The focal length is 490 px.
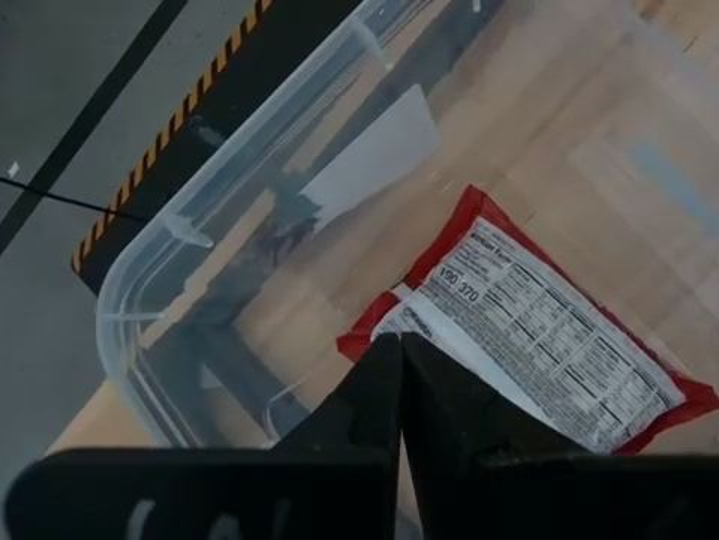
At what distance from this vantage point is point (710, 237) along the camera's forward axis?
0.25 meters

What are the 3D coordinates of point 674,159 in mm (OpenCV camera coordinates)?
(167, -58, 254)

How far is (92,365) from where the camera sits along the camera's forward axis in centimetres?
133.5

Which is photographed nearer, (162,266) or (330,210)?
(162,266)

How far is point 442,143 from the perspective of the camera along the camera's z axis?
0.29 meters

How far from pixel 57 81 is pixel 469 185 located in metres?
1.53

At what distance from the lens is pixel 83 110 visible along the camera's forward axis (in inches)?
53.69

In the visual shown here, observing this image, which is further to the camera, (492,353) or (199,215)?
(492,353)

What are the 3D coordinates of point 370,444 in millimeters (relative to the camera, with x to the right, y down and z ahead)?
(1, 22, 60)

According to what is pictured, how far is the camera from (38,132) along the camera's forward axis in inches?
55.44

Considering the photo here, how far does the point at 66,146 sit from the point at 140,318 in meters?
1.46

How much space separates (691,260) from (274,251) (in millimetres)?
237

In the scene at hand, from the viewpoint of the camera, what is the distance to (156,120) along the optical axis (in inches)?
51.07

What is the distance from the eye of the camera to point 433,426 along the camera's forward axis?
0.07 metres

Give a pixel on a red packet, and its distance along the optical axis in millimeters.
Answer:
[554,353], 236 millimeters

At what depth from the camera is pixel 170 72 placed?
129.0cm

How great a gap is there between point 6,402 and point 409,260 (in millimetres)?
1603

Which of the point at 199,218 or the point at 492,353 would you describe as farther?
the point at 492,353
